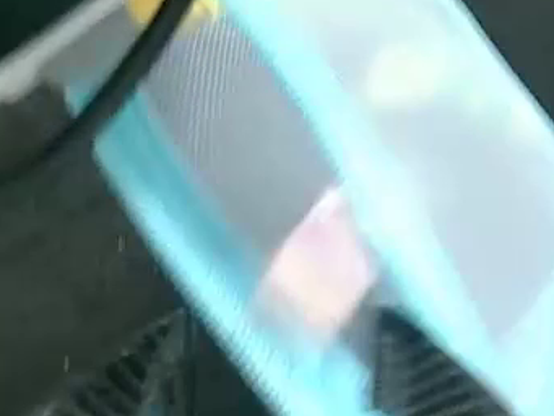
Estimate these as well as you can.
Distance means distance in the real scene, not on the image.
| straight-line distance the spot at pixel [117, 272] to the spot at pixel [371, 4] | 15 cm |
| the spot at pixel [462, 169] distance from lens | 28 cm |
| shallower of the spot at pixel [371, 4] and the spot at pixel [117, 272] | The spot at pixel [117, 272] |
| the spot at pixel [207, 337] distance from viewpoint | 25 cm |
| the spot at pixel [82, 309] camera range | 24 cm |
